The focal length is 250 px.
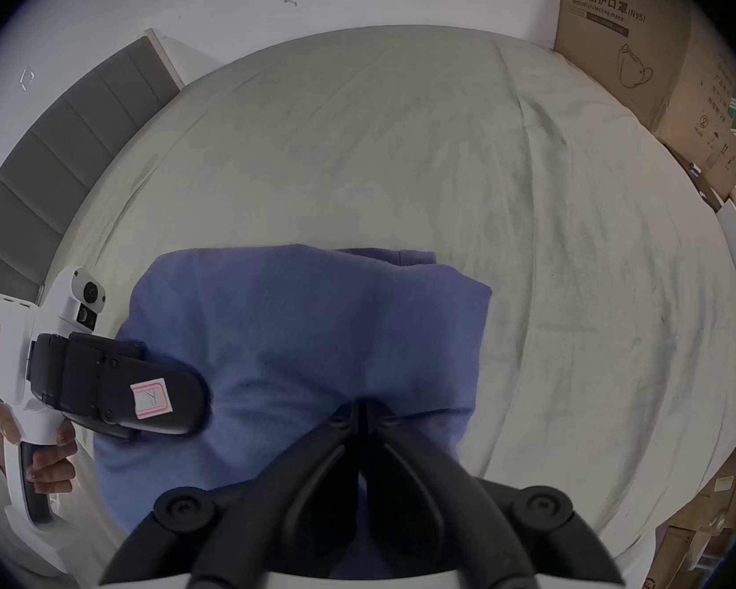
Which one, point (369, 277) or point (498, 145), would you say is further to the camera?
point (498, 145)

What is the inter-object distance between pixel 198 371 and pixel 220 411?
0.032m

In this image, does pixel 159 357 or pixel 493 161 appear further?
pixel 493 161

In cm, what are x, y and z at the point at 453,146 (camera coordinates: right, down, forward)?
(7.2, -12.4, 18.0)

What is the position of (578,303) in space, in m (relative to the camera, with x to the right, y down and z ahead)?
(0.129, 0.005, 0.119)

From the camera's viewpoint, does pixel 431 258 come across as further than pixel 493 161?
No

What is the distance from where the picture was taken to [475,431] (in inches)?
4.09

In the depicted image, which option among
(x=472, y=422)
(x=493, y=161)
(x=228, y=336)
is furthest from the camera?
(x=493, y=161)

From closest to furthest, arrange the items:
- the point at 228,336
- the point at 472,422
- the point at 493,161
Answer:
the point at 472,422 → the point at 228,336 → the point at 493,161

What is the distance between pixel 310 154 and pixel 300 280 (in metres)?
0.131

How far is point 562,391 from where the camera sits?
103mm

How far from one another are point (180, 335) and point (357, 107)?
273 millimetres

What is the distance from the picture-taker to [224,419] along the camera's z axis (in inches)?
4.80

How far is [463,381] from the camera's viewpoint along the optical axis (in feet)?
0.358

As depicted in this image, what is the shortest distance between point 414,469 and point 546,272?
0.134 meters

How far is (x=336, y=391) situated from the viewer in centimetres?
11.9

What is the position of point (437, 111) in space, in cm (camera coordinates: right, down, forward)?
(7.1, -18.4, 20.6)

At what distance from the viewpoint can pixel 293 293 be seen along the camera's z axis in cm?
13.5

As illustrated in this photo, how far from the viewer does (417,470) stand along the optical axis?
5.9 cm

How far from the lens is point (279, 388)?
123mm

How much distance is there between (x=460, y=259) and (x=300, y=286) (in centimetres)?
9.2

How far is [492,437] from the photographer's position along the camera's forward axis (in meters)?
0.101

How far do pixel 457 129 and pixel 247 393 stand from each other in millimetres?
265
